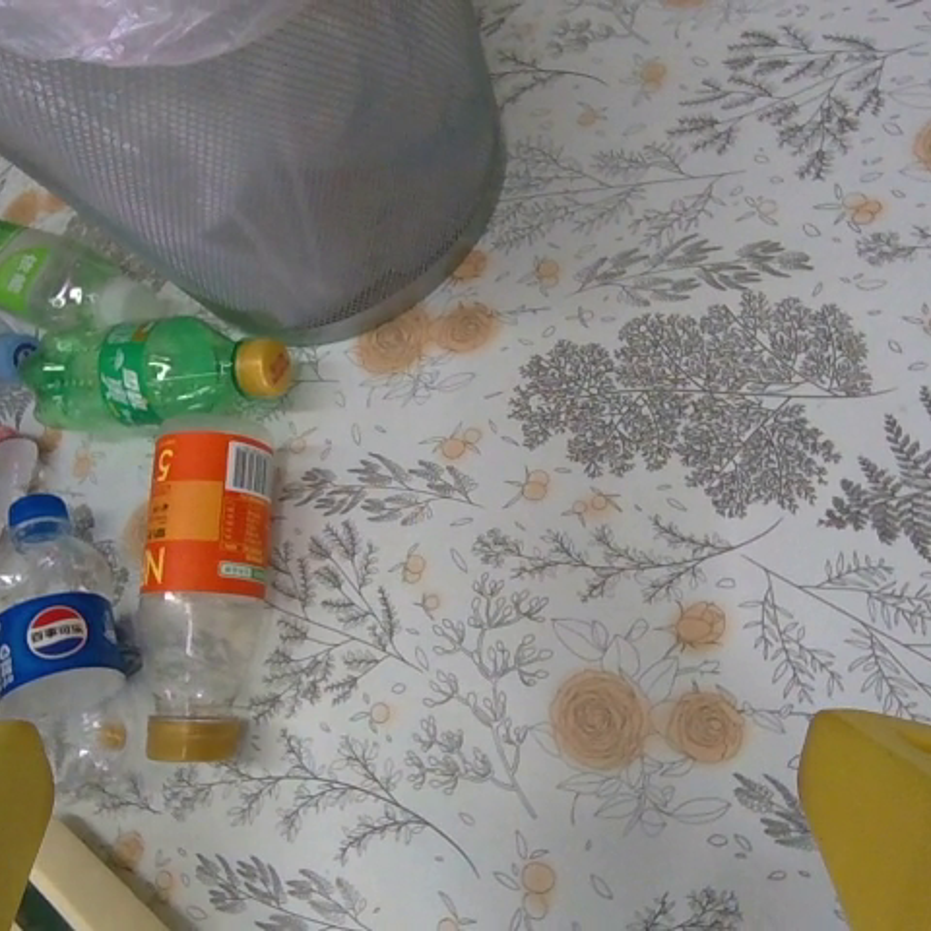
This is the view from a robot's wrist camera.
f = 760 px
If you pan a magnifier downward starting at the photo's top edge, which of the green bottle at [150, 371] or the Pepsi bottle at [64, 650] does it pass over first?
the green bottle
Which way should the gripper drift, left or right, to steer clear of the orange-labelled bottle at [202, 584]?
right
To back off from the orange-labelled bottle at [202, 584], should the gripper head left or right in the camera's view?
right
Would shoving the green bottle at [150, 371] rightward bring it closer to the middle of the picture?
yes
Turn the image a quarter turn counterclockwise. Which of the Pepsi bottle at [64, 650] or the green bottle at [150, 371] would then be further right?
the Pepsi bottle
